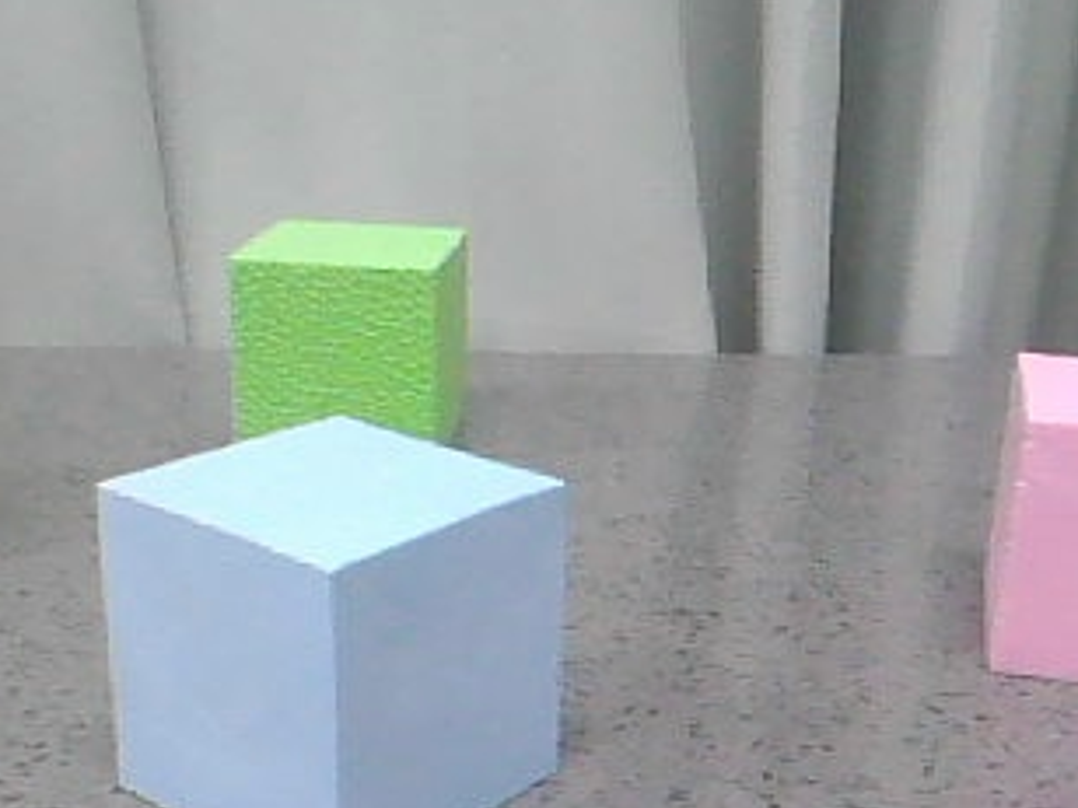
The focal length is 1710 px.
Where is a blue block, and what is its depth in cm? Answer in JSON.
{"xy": [330, 592], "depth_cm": 27.2}
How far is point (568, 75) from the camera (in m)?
0.607
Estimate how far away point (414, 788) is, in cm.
30.2
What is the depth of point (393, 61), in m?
0.604
